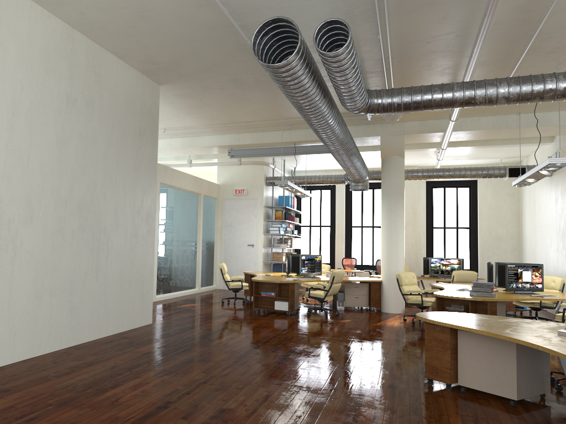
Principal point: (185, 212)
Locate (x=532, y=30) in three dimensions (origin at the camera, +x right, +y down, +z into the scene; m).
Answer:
(4.60, -2.41, 6.50)

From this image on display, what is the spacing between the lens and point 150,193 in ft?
29.2

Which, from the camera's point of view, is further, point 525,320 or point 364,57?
point 364,57

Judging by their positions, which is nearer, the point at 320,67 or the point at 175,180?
the point at 320,67

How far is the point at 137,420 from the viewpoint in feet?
13.3

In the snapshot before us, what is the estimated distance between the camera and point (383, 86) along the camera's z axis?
29.2 ft

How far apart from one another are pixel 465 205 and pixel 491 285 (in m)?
18.0

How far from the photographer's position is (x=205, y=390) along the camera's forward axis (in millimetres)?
4943

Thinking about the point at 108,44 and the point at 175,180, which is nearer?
the point at 108,44

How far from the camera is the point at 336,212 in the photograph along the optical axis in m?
18.5

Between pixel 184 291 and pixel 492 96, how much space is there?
31.3 ft

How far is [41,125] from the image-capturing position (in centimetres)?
626

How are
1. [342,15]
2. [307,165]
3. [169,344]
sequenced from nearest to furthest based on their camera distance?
[342,15] < [169,344] < [307,165]

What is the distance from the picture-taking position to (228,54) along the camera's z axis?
7633 millimetres

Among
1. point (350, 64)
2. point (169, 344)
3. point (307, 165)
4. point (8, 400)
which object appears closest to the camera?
point (8, 400)

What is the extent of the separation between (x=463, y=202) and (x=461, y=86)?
66.1 feet

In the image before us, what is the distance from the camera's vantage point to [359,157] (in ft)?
36.0

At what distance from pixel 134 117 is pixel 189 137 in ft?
17.4

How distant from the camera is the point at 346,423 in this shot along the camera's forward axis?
414 centimetres

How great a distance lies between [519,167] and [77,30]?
11572mm

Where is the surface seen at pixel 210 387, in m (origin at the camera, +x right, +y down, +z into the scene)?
(0.26, 1.81, 5.04)

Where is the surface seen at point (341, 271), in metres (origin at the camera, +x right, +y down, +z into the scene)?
(3.33, 1.27, 10.46)

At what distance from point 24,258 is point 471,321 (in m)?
5.09
